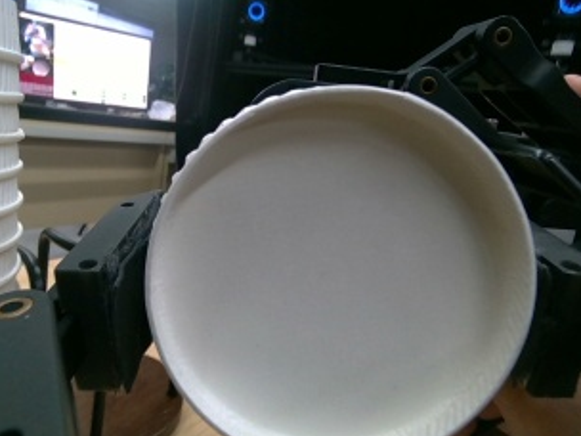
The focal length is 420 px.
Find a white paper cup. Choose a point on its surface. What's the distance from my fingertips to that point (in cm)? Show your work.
Where the fingertips would meet: at (301, 237), depth: about 11.2 cm
White paper cup: at (341, 268), depth: about 8.0 cm
Ahead = object depth - fingertip depth = 8.0 - 11.2 = -3.2 cm
Right of the fingertips: about 0.5 cm
Down from the fingertips: about 0.4 cm
Straight-line distance = sqrt(ahead^2 + right^2 + down^2) = sqrt((-3.2)^2 + 0.5^2 + 0.4^2) = 3.3 cm
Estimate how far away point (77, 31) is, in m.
1.829
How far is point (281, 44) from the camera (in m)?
1.452
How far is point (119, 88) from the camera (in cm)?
201.8
